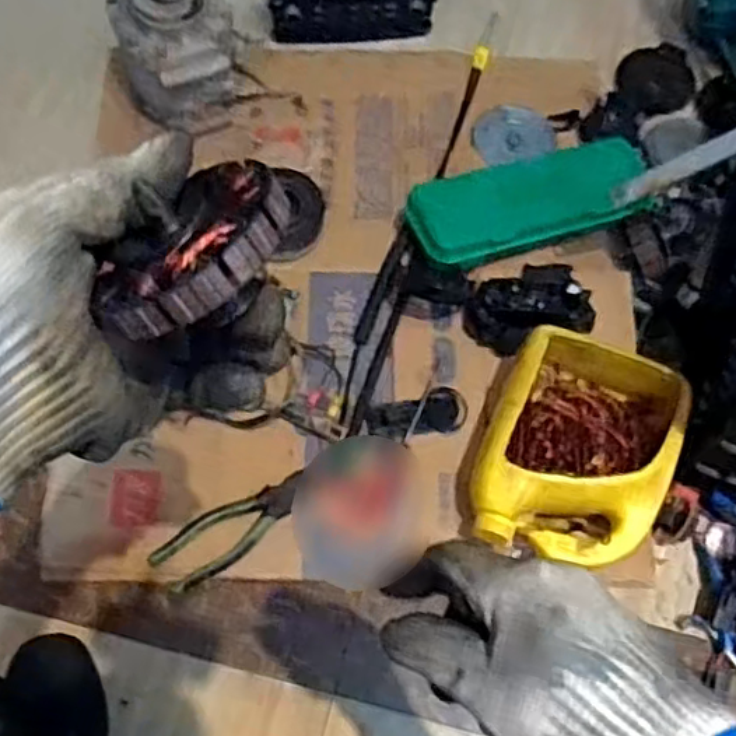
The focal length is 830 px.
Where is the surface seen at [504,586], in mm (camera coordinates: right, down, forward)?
(54, 87, 317)

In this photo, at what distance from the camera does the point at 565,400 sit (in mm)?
884

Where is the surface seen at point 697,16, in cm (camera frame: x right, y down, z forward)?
(42.0, -43.5, 115.6)

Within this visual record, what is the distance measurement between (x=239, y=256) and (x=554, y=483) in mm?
570

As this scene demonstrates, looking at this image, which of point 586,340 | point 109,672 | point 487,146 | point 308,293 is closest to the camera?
point 109,672

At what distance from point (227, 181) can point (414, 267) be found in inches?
26.38

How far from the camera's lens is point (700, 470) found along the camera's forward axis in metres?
0.81

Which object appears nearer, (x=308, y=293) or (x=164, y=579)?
(x=164, y=579)

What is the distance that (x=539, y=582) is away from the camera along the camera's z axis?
0.31 meters

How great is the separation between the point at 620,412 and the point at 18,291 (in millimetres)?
725

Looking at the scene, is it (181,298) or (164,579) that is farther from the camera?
(164,579)

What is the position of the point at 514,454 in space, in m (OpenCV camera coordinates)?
(0.152, 0.093, 0.857)

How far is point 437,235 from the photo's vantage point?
3.089ft

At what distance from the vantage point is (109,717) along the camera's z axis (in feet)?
2.41

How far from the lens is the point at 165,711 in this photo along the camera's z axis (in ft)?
2.45

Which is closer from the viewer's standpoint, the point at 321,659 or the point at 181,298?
the point at 181,298

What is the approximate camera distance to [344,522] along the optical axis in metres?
0.83

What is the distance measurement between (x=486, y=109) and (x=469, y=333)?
32.8cm

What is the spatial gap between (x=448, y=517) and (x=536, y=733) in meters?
0.56

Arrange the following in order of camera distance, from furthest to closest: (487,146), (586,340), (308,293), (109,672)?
1. (487,146)
2. (308,293)
3. (586,340)
4. (109,672)

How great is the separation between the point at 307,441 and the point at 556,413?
10.34 inches

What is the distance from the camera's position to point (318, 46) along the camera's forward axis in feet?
3.79

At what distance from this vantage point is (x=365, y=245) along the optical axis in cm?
100.9
